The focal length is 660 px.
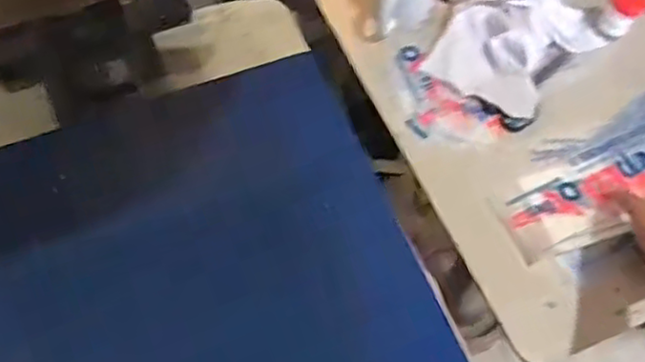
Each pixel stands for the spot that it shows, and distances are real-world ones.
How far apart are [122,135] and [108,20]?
0.122 metres

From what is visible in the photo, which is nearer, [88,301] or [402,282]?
[402,282]

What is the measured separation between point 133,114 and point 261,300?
244 millimetres

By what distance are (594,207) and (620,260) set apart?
7.6 centimetres

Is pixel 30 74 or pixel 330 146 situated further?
pixel 30 74

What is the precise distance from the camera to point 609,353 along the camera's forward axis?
135.7cm

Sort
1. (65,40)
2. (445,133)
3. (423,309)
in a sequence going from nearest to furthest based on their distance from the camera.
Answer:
(423,309) < (65,40) < (445,133)

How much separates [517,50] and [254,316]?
0.448 m

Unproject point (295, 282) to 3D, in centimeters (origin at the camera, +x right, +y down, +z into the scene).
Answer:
(-2.5, 9.1, 59.4)

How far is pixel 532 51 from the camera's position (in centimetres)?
79.0

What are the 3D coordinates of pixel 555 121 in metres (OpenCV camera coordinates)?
(0.270, -0.070, 0.772)

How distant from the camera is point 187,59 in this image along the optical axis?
0.757 metres

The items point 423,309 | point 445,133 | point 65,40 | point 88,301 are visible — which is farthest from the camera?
point 445,133

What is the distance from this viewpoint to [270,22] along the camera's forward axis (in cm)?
82.7

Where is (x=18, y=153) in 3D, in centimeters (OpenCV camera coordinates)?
(-32.7, -3.0, 70.6)

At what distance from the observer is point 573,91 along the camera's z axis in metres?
0.777

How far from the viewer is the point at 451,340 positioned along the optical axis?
1.783 feet

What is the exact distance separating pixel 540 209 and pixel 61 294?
50.3 cm

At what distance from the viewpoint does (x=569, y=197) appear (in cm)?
73.8

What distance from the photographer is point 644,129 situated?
76.5 centimetres

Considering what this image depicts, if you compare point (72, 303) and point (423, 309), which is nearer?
point (423, 309)

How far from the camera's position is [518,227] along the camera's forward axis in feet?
2.320
